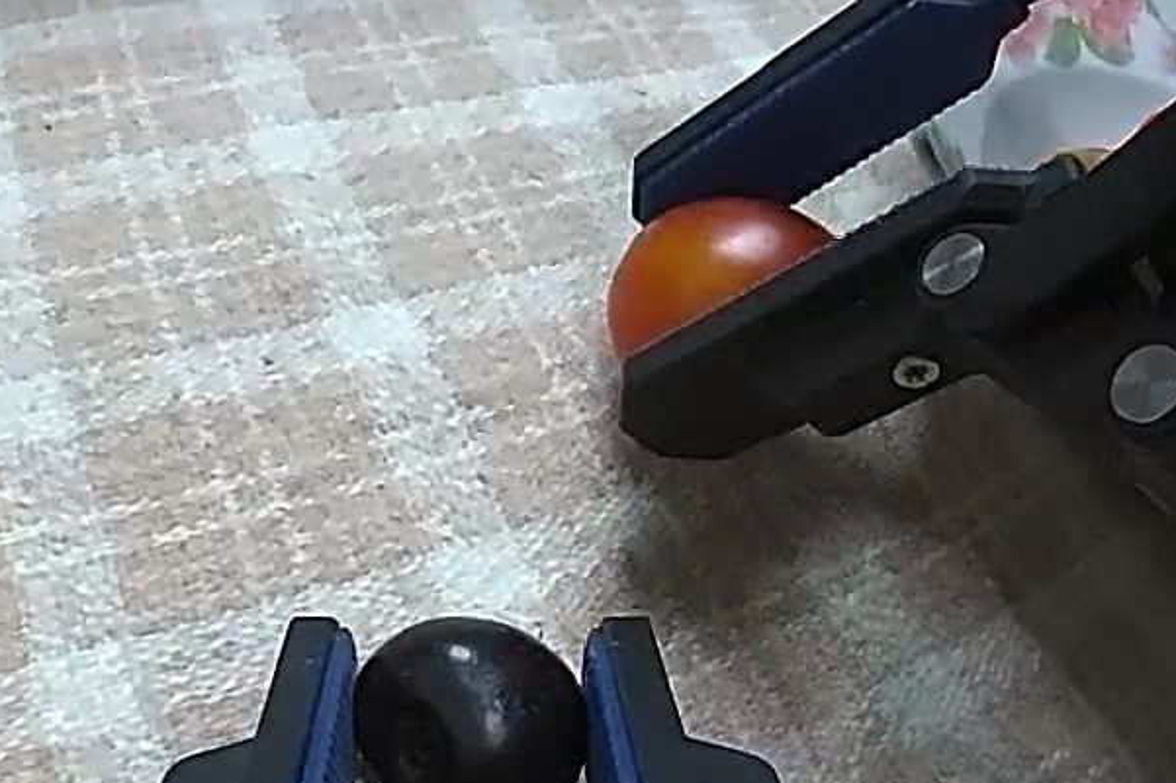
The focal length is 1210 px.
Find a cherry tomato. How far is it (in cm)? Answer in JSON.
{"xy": [693, 257], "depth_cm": 15.0}
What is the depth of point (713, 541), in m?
0.153
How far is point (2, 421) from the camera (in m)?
0.141
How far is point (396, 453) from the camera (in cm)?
15.1
